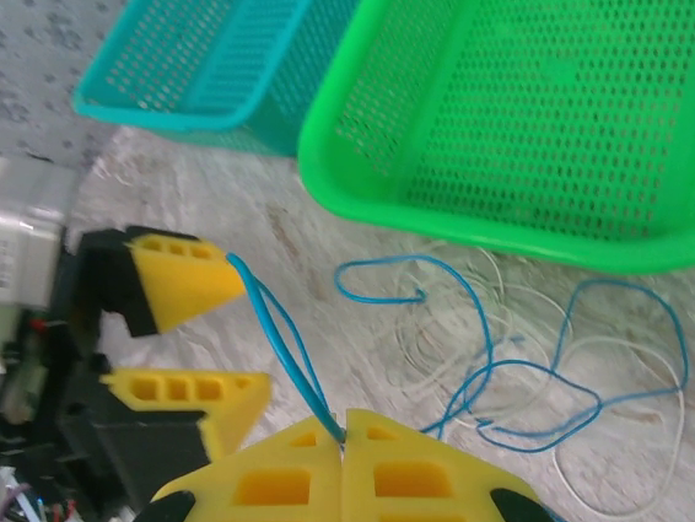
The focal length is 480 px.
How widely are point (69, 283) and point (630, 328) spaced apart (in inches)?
12.04

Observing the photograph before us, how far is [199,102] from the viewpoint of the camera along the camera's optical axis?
1.842 ft

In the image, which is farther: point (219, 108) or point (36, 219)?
point (219, 108)

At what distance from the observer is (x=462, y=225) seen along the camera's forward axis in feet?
0.842

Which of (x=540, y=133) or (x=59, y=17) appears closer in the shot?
(x=540, y=133)

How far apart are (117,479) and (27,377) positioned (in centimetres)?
5.2

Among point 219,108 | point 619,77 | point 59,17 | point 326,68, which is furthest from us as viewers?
point 59,17

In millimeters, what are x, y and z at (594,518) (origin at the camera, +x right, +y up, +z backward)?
(135, -141, -264)

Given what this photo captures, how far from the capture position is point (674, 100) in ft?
1.070

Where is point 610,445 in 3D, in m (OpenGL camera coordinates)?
(0.149, -0.104, -0.274)

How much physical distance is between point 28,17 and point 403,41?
1.544 ft

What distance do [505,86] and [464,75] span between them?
0.126 feet

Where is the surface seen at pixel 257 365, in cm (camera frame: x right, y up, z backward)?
(-7.4, -8.6, -39.3)

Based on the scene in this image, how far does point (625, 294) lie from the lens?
0.300 m

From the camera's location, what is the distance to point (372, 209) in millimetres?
284

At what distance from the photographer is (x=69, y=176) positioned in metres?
0.170

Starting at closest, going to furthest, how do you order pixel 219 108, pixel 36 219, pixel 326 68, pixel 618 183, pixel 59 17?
pixel 36 219 → pixel 618 183 → pixel 326 68 → pixel 219 108 → pixel 59 17

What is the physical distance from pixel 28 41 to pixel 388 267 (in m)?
0.530

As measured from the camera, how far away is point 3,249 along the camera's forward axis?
151 mm

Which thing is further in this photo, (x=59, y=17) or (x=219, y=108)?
(x=59, y=17)

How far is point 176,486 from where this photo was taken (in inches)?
2.59

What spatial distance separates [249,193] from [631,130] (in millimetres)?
325

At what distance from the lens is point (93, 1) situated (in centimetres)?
60.0
